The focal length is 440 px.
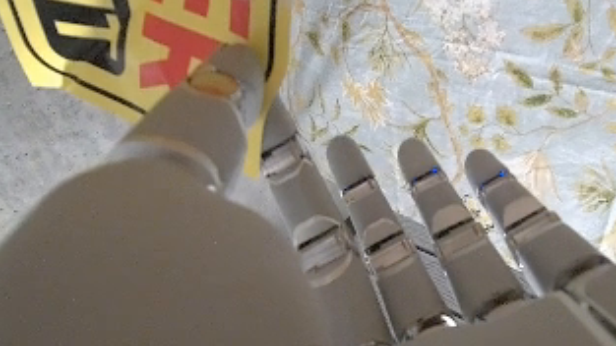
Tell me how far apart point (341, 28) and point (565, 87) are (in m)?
0.37

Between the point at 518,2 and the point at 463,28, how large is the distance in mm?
82

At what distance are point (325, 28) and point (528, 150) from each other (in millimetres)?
386

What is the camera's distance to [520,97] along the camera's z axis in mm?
560

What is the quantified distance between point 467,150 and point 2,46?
79.1 cm

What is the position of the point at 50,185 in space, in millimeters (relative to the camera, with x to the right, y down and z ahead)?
(-491, 30, 956)

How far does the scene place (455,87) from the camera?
632 millimetres

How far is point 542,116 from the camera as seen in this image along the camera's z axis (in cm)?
55.1

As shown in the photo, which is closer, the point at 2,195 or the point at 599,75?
the point at 599,75

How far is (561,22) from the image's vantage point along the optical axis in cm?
47.6

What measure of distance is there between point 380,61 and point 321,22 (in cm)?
13.0

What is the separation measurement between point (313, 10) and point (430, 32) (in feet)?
0.78

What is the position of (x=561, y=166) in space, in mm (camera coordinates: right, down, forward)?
(351, -10, 559)

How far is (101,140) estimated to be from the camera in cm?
101.5

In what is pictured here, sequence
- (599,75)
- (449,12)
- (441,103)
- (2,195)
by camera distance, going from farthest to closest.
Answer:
1. (2,195)
2. (441,103)
3. (449,12)
4. (599,75)

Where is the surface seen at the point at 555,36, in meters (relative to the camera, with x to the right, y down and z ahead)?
(0.291, -0.147, 0.488)

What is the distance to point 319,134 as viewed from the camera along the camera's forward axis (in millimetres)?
957

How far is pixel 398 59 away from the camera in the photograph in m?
0.69

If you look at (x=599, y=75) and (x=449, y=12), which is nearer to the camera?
(x=599, y=75)

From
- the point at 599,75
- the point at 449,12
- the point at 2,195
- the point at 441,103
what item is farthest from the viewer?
the point at 2,195

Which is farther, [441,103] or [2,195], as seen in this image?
[2,195]

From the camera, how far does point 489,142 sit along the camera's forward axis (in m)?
0.63

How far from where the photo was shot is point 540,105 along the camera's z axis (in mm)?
545
